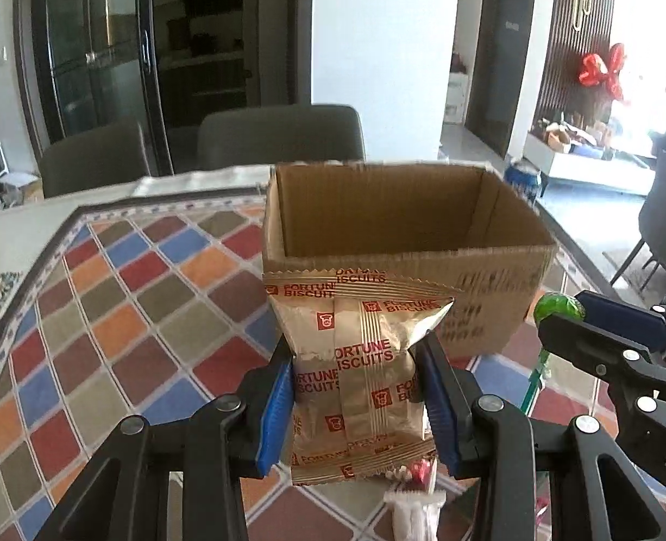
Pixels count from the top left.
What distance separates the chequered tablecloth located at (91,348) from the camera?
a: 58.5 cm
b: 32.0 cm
b
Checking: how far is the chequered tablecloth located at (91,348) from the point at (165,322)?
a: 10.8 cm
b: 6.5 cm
a
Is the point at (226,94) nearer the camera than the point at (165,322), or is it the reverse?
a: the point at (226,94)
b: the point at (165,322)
b
